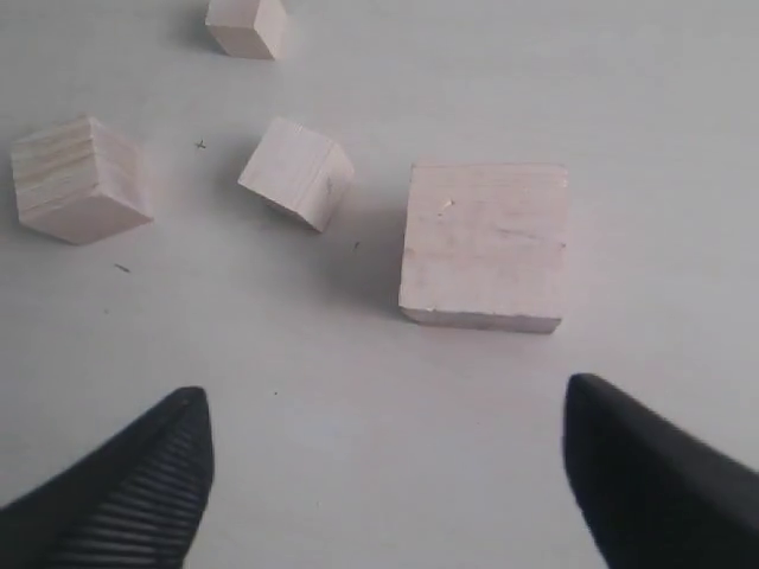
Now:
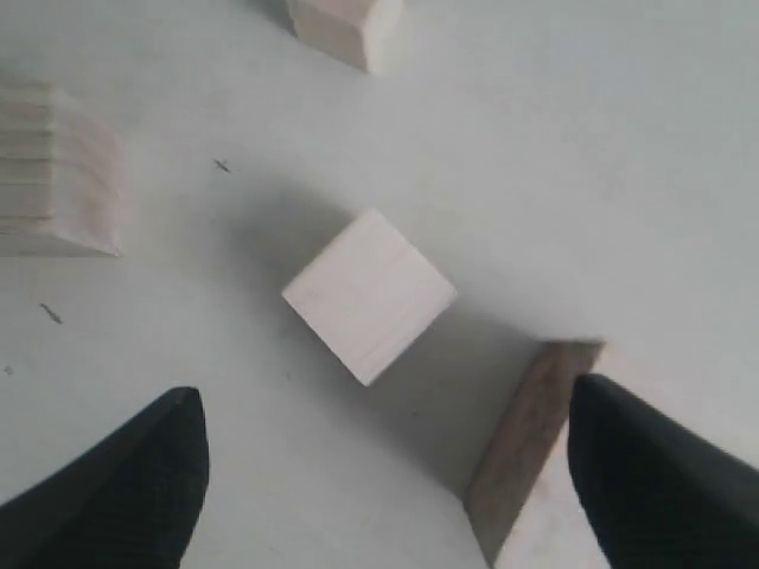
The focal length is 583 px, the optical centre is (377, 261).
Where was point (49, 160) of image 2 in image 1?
[93, 153]
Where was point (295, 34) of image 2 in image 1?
[226, 53]
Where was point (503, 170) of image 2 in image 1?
[372, 84]
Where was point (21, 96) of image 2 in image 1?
[69, 125]
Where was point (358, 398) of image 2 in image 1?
[321, 253]
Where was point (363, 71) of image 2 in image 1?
[270, 60]
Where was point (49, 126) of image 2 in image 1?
[90, 136]
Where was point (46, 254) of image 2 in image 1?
[110, 231]
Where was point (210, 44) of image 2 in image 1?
[175, 80]
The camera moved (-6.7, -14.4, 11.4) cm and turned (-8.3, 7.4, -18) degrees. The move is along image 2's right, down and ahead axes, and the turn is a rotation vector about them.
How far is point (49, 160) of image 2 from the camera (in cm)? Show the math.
Match in image 1: (93, 153)
Lens distortion: small
Corrected for the turn = (93, 153) rotated by (8.3, -7.4, 18) degrees = (45, -55)
Disparity in y = -55 - 160 = -215 px
Pixels from centre = -55 - 261 = -316 px
Depth = (focal length * move down - pixels from centre * move ahead) / disparity = (583 * (-14.4) - (-316) * 11.4) / (-215) = (-8395.2 - (-3602.4)) / (-215) = -4792.8 / (-215) = 22.3 cm
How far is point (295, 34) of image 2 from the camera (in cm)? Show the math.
Match in image 1: (226, 53)
Lens distortion: small
Corrected for the turn = (226, 53) rotated by (8.3, -7.4, 18) degrees = (225, -111)
Disparity in y = -111 - 34 = -145 px
Pixels from centre = -111 - 261 = -372 px
Depth = (focal length * move down - pixels from centre * move ahead) / disparity = (583 * (-14.4) - (-372) * 11.4) / (-145) = (-8395.2 - (-4240.8)) / (-145) = -4154.4 / (-145) = 28.7 cm
